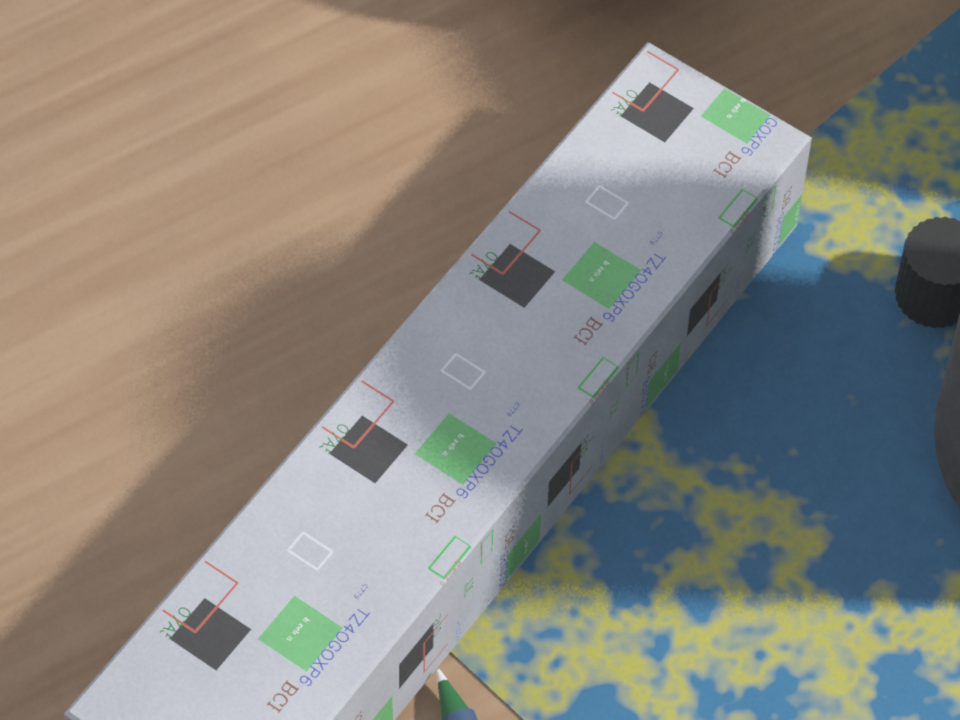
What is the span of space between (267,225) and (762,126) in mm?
114

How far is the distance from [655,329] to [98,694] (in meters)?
0.140

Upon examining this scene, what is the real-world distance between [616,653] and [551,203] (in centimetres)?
9.6

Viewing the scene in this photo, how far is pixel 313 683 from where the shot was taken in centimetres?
67.8

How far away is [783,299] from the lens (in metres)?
0.767

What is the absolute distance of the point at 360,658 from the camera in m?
0.681

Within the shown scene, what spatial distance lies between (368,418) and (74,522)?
0.073 meters

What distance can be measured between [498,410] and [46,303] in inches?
4.54

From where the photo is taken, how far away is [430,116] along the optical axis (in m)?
0.792

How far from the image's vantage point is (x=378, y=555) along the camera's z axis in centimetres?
69.3

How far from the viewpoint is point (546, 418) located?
70.9cm

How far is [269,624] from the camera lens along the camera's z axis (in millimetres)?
684

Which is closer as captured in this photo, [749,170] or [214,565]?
[214,565]

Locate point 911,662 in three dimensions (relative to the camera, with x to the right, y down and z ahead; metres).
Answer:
(0.089, 0.063, 0.722)

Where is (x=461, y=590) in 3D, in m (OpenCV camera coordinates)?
(-0.004, 0.047, 0.703)

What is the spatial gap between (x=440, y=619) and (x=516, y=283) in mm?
74

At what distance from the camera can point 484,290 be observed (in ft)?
2.379

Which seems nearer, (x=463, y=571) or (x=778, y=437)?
(x=463, y=571)

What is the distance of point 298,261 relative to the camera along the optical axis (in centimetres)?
77.2

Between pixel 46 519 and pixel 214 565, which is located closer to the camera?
pixel 214 565

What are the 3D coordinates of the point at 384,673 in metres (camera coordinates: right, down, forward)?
(-0.019, 0.062, 0.688)
